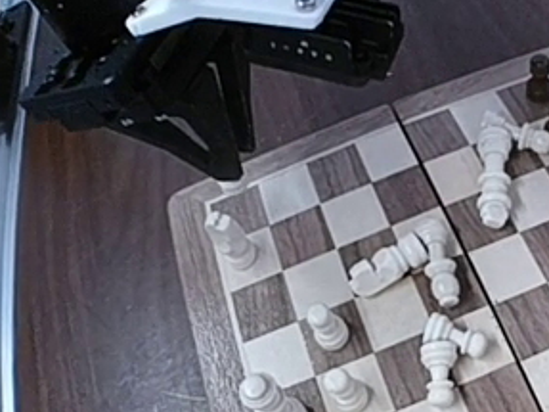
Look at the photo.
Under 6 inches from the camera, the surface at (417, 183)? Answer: No.
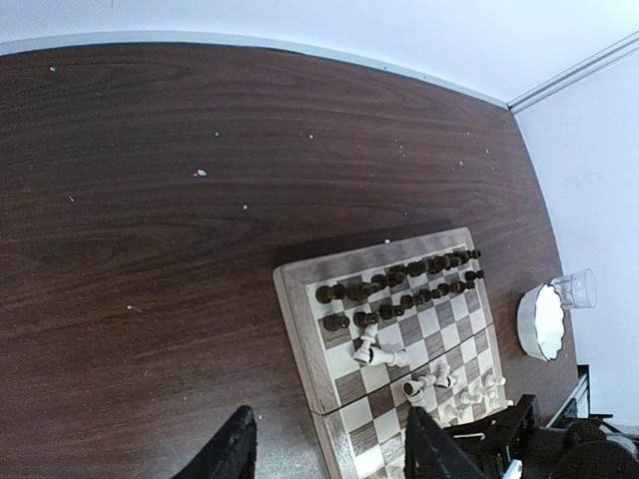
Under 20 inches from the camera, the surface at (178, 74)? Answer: Yes.
